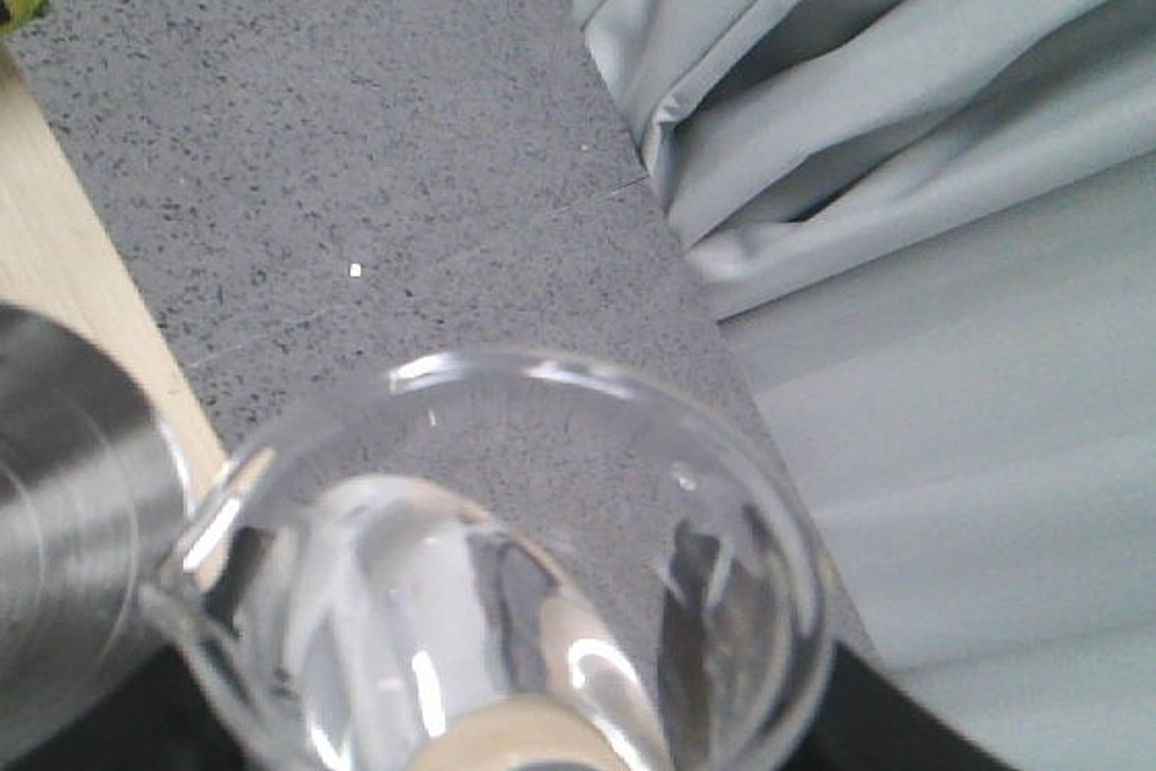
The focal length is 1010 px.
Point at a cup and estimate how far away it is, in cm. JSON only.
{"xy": [493, 600], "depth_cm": 9.2}
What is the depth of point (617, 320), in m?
0.460
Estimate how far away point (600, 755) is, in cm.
8.5
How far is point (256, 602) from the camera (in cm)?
9.5
